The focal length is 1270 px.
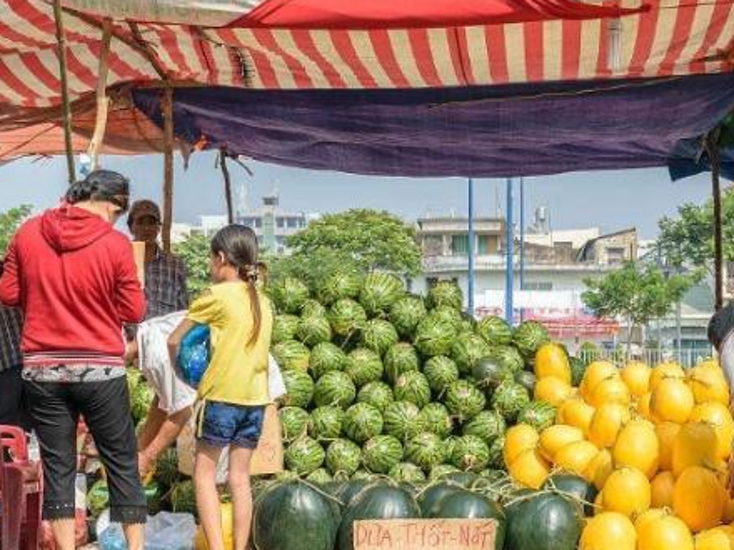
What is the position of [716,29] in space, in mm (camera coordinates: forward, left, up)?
(8280, -2267, 1596)

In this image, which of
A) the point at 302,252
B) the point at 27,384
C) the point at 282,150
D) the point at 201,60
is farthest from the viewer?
the point at 302,252

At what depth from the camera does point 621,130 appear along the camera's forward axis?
1029 cm

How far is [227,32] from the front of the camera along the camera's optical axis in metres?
8.48

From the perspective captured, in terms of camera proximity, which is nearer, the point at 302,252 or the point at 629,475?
the point at 629,475

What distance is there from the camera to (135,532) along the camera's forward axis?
586cm

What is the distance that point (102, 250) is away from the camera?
5618 millimetres

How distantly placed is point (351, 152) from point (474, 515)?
569 centimetres

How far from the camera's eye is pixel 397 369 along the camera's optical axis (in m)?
8.04

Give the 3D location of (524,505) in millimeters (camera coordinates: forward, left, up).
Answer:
(6462, -802, -1176)

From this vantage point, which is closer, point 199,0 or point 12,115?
point 199,0

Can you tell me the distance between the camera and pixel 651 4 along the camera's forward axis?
7386 mm

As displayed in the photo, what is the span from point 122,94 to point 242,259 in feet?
14.0

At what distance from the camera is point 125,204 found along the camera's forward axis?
5887 mm

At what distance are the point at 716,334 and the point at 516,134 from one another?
4478mm

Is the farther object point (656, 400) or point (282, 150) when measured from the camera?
point (282, 150)

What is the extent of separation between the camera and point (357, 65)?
358 inches

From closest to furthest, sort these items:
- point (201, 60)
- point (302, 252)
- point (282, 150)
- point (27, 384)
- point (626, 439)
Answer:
point (27, 384)
point (626, 439)
point (201, 60)
point (282, 150)
point (302, 252)

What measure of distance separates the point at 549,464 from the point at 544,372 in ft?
3.74

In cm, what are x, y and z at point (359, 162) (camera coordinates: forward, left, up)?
(1172, 7, 104)

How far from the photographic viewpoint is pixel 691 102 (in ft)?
30.9

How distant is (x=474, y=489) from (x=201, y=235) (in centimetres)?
6890

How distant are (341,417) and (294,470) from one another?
51 cm
